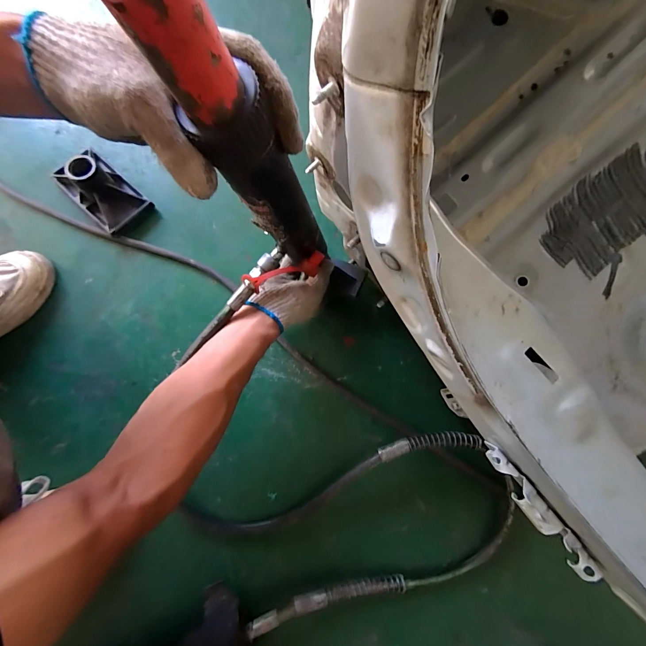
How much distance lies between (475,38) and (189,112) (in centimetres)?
48.9

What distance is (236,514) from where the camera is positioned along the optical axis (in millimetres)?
481

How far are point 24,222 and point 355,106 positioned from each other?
25.53 inches

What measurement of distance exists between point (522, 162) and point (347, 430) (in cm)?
45.2

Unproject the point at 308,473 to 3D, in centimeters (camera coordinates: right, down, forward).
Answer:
(-2.2, 23.1, 50.5)

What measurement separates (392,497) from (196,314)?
0.424 m

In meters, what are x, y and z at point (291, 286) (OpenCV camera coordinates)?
(-0.041, -0.047, 0.429)

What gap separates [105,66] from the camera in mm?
189

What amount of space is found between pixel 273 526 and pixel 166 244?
47.2cm

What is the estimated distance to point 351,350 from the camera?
544 mm

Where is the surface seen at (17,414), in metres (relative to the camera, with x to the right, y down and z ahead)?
(-0.459, 0.138, 0.493)

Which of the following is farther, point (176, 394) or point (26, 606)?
point (176, 394)

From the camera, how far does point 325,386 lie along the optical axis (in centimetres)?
52.7

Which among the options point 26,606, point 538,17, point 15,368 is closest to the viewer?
point 26,606

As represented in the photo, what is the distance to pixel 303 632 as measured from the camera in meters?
0.482

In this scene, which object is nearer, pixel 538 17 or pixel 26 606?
pixel 26 606

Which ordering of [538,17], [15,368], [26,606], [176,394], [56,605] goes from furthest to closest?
[15,368] > [538,17] > [176,394] > [56,605] > [26,606]

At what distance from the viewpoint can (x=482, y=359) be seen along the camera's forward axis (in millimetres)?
226

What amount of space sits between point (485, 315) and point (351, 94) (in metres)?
0.162

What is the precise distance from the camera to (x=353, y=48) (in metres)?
0.168

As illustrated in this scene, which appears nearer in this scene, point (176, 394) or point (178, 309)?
point (176, 394)

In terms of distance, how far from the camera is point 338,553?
470mm

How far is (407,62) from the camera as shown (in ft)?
0.528
